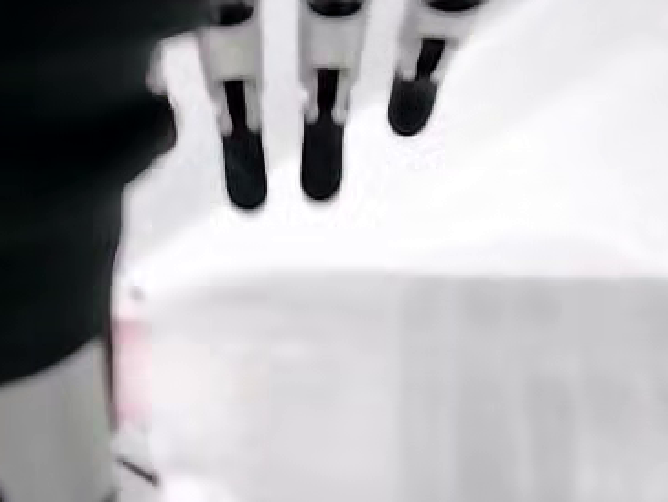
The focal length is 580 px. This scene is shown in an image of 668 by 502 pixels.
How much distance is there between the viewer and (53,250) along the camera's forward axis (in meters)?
0.069

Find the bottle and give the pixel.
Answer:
(509, 405)

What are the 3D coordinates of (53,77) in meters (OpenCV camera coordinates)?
(-0.031, -0.019, 0.061)

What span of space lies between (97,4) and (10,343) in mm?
46

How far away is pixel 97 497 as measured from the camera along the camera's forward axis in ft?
0.298

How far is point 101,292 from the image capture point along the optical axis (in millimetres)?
82

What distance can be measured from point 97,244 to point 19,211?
0.013 m

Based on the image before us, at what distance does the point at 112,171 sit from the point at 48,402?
33 millimetres

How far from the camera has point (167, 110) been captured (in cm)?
7.2

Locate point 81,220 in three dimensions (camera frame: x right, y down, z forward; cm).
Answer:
(-3.1, -0.4, 6.8)

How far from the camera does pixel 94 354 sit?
76 millimetres

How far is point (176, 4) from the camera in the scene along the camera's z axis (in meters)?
0.064

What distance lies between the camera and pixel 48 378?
0.073 meters

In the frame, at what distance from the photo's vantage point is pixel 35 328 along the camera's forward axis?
7.5 cm
